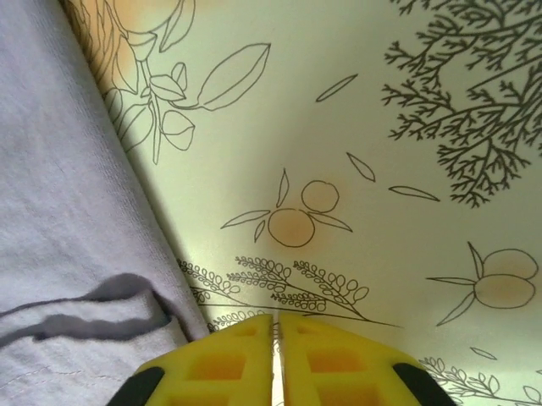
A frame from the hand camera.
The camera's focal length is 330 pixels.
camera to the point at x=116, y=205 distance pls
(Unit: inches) roughly 4in
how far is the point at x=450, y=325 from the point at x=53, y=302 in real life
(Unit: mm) roughly 132mm
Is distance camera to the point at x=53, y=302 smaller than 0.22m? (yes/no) yes
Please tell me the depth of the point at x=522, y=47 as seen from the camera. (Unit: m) roughly 0.05m
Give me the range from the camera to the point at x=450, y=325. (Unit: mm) roughly 76mm
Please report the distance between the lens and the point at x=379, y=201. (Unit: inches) roughly 3in
